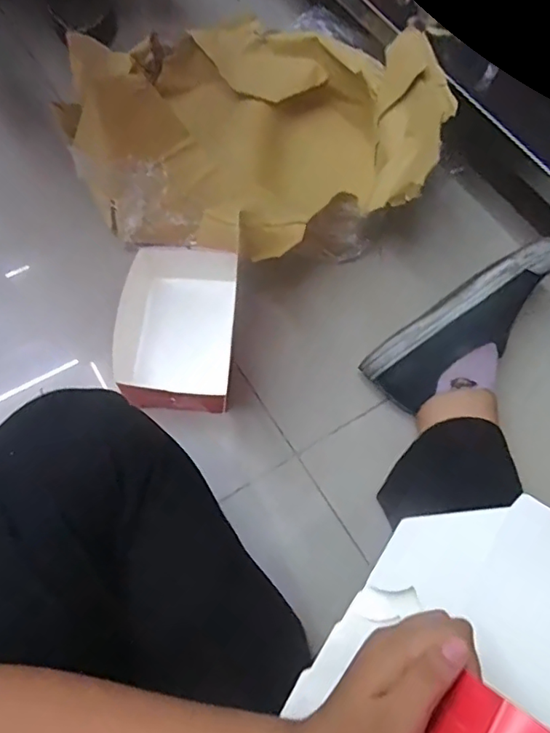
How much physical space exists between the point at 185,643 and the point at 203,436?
0.192 m

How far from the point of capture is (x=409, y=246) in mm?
680

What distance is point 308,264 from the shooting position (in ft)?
2.145

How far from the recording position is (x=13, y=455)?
16.67 inches

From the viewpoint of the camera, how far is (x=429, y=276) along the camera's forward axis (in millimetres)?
670

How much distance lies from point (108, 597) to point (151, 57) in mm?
645

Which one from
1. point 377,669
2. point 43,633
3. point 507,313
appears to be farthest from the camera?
point 507,313

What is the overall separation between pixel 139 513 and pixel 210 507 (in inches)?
2.48

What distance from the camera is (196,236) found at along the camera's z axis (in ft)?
2.094

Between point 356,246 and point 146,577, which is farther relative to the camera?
point 356,246

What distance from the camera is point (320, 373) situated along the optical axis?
0.618 meters

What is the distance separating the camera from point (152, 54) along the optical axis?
697 mm

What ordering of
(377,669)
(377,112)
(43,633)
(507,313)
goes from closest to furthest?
(377,669) < (43,633) < (507,313) < (377,112)

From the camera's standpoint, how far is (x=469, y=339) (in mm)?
574

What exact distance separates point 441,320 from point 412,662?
14.78 inches

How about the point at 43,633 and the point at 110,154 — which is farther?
the point at 110,154

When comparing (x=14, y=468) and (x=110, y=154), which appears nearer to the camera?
(x=14, y=468)

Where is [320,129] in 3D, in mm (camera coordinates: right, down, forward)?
(60, -312, 708)

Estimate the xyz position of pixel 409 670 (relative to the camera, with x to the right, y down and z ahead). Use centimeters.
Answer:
(6.6, 14.9, 26.4)

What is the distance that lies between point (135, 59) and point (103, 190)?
0.648ft

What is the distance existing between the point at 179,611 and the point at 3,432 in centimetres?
20.7

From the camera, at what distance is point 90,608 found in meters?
0.413

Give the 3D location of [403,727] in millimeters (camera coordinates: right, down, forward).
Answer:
(61, 171, 255)
